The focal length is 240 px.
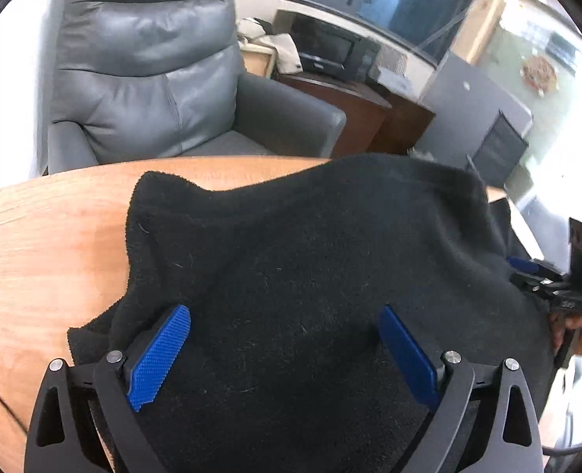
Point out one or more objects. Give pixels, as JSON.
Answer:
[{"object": "wooden table", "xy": [50, 231]}]

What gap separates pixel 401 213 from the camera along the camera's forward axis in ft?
0.545

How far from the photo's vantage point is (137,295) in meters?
0.099

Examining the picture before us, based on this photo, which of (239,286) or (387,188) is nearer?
(239,286)

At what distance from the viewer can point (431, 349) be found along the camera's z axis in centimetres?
6.9

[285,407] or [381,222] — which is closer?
[285,407]

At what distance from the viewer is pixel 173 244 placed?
0.413 ft

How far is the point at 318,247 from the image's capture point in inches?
5.45

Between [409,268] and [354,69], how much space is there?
4.237 ft

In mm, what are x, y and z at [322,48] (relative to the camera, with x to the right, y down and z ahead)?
(157, -911, 911)

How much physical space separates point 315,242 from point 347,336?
0.183 feet

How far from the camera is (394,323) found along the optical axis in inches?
3.70

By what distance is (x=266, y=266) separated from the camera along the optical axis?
0.130m

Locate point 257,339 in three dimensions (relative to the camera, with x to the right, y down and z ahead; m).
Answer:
(-0.016, 0.050, 0.111)

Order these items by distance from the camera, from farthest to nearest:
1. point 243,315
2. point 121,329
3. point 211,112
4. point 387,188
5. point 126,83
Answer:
point 211,112
point 126,83
point 387,188
point 243,315
point 121,329

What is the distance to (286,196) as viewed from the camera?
15.7 cm

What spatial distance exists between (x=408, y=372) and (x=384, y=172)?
150 millimetres

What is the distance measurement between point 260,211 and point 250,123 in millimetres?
750
